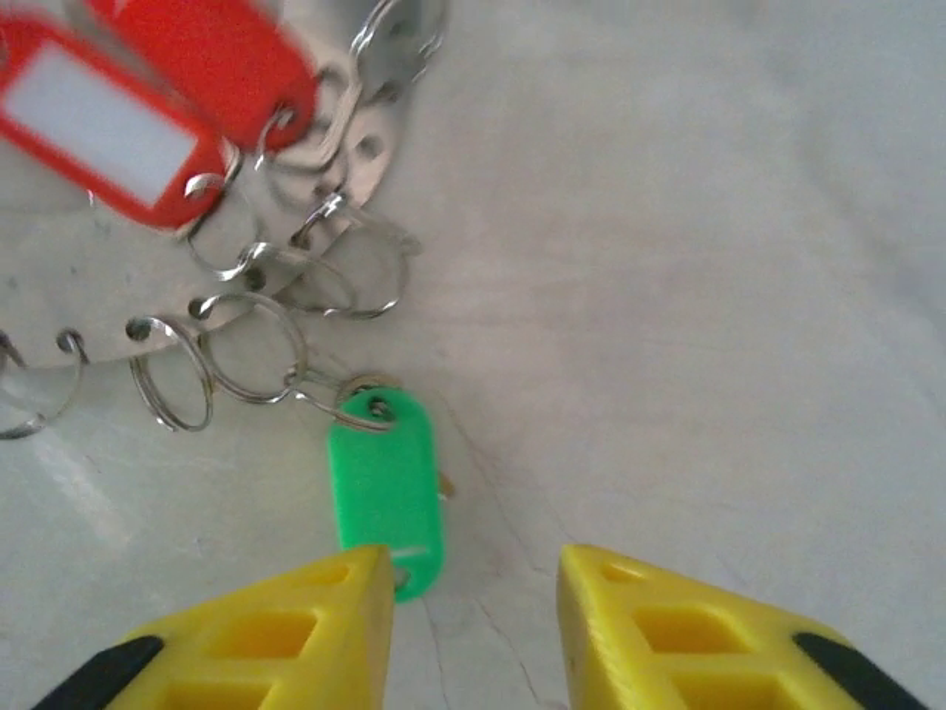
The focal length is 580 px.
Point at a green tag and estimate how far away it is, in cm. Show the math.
Position in the image: (385, 496)
Endpoints: (374, 390), (400, 601)
Size in pixels = √((400 − 374)² + (601 − 390)²) = 213 px
Physical size ≈ 4.6 cm
Depth = focal length × physical size ÷ size in pixels = 580 × 4.6 ÷ 213 = 12.5 cm
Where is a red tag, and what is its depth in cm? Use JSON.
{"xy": [135, 105], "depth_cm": 10.6}
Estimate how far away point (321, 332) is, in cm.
12.0
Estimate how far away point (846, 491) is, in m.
0.154
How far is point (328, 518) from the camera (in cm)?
12.5
